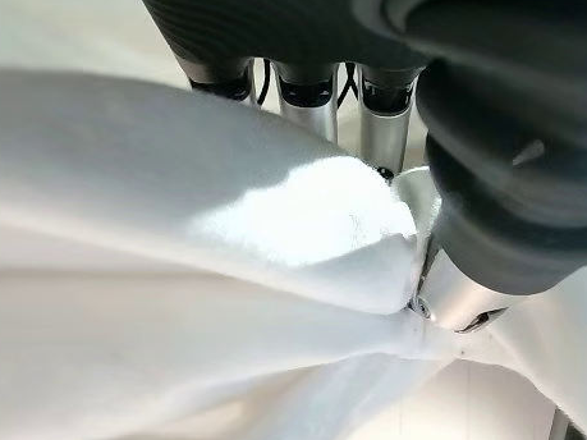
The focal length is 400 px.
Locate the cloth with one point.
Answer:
(177,329)

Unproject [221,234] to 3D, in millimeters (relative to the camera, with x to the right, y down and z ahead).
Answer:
(-13, 3, 76)

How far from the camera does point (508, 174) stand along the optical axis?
0.054m

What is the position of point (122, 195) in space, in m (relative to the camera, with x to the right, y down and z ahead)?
(-0.027, -0.004, 0.069)

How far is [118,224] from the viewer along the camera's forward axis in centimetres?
7.3

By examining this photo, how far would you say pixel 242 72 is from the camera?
10.0 cm

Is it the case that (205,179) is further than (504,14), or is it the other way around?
(205,179)

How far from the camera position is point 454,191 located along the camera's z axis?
6.6cm

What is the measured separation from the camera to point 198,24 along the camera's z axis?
80 mm

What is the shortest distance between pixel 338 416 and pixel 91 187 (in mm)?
90

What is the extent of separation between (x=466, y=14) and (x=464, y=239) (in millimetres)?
37

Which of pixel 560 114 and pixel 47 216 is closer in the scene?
pixel 560 114

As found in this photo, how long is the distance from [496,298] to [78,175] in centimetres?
7.6

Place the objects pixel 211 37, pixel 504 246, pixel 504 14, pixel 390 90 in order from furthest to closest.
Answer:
pixel 390 90 > pixel 211 37 > pixel 504 246 > pixel 504 14

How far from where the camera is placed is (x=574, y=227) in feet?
0.188

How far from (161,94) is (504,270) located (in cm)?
6.7

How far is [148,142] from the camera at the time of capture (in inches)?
2.71

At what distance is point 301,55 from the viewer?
83 mm
